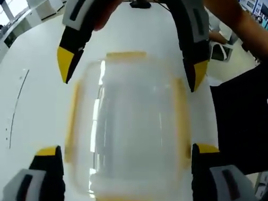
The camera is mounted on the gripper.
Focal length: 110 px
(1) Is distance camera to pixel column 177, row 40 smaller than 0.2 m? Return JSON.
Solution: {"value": false}
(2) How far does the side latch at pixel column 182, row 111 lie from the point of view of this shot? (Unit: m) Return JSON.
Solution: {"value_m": 0.209}
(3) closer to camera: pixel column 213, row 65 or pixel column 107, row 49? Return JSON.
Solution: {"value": "pixel column 107, row 49"}
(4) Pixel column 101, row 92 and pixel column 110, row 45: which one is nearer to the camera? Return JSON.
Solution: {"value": "pixel column 101, row 92"}
